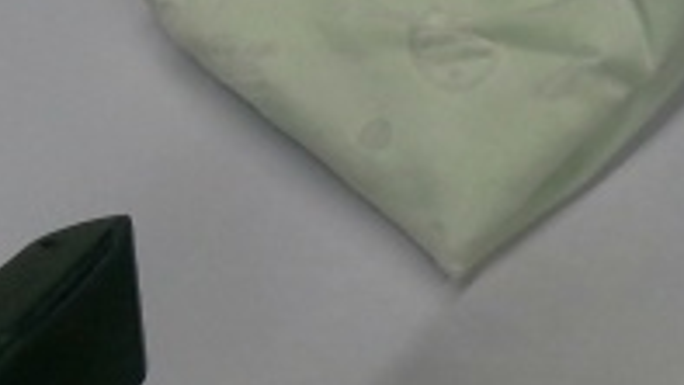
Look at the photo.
In terms of distance to the camera, which is greater: pixel column 678, row 376 or the cloth @ column 446, row 32? Use a full sentence.
Answer:
Between pixel column 678, row 376 and the cloth @ column 446, row 32, the object deeper in the scene is the cloth @ column 446, row 32.
Along the viewing direction, how far away is pixel column 147, row 74, in centimetres? Use a full sentence.
Answer:
Pixel column 147, row 74 lies at roughly 21.4 cm from the camera.
how far away is pixel column 446, row 46 from the camera in this shot
Report lengths in centimetres. Use a full sentence.
Answer:
Measured from the camera, pixel column 446, row 46 is 18.0 cm away.
Quick sanity check: pixel column 369, row 331 more than 8 cm out from the camera? (Y/N)
Answer:
Y.
Compute the depth of pixel column 407, row 168 in camera coordinates. Report lengths in centimetres. Use a full sentence.
Answer:
Pixel column 407, row 168 lies at roughly 16.8 cm from the camera.
Estimate depth: pixel column 682, row 67. Report lengths in centimetres. Use a full sentence.
Answer:
The estimated depth of pixel column 682, row 67 from the camera is 17.7 cm.
Tell me the distance from the camera to pixel column 439, row 119. Report lengths in centimetres. Tell me briefly.
Answer:
Pixel column 439, row 119 is at a depth of 16.9 cm.
What is the Euclidean distance between pixel column 407, row 168 and the cloth @ column 446, row 32, in centimetres? Use a full sentence.
Answer:
Measured point to point, pixel column 407, row 168 and the cloth @ column 446, row 32 are 3.8 cm apart.
